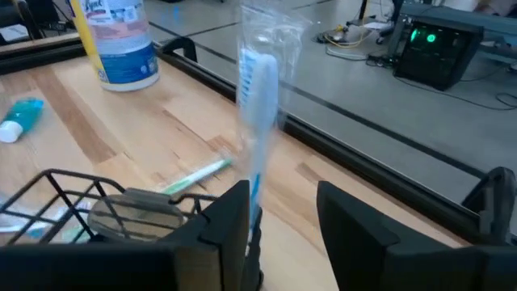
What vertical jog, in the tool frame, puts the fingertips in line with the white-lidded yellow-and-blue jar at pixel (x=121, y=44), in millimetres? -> Move 61 mm up.
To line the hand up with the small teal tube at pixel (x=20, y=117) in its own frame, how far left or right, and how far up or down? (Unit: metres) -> You'd move 0.350 m to the left and 0.036 m down.
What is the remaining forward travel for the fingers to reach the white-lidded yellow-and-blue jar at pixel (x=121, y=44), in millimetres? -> 348 mm ahead.
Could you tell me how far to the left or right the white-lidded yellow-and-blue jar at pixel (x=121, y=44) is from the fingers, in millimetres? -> Just about 229 mm to the left.
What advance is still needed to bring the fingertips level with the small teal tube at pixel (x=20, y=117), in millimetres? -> About 266 mm along the axis.
